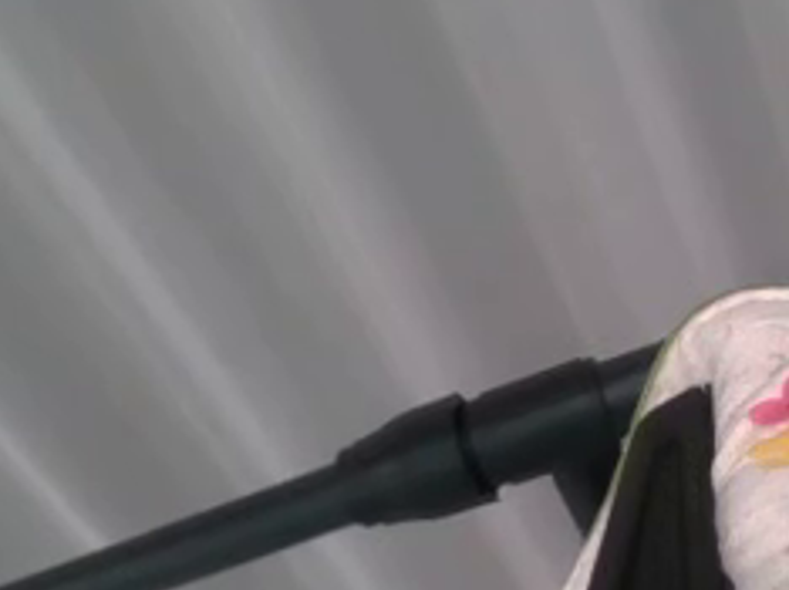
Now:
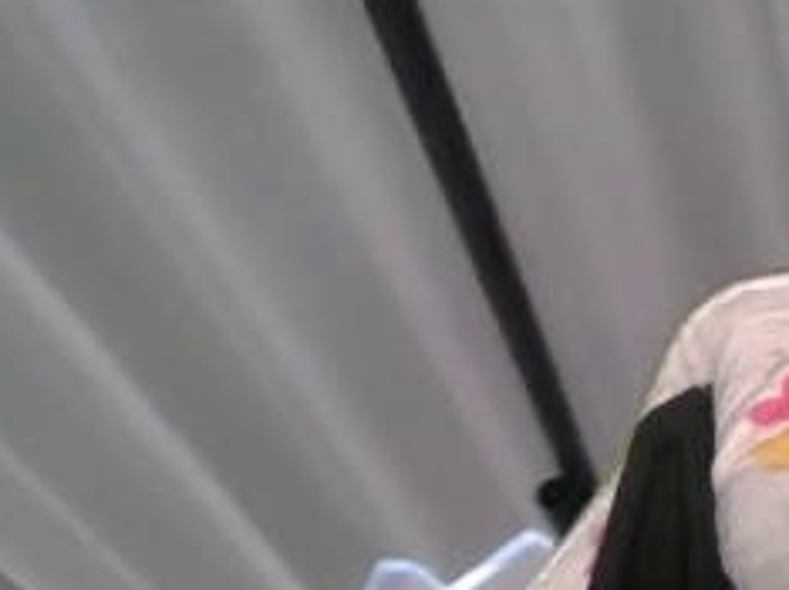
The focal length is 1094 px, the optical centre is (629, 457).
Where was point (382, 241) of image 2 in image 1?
[535, 584]
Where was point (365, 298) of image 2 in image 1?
out of view
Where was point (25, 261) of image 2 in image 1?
out of view
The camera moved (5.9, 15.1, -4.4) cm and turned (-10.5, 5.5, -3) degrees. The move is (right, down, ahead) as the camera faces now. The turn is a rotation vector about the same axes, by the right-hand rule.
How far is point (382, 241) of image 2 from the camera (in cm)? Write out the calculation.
Same point in image 1: (535, 584)
Lens distortion: small
With the camera's turn undone = (535, 584) rotated by (10.5, -5.5, 3) degrees = (427, 375)
Parallax in y = 375 - 241 = 134 px
Pixels from centre = 375 - 457 = -82 px
Depth = (focal length · move down - pixels from centre · move ahead) / parallax = (1094 · 15.1 - (-82) · (-4.4)) / 134 = (16519.4 - 360.8) / 134 = 16158.6 / 134 = 120.6 cm
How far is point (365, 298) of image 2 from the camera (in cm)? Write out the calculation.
Same point in image 1: out of view, so can't triangulate
Depth ≈ 125.0 cm
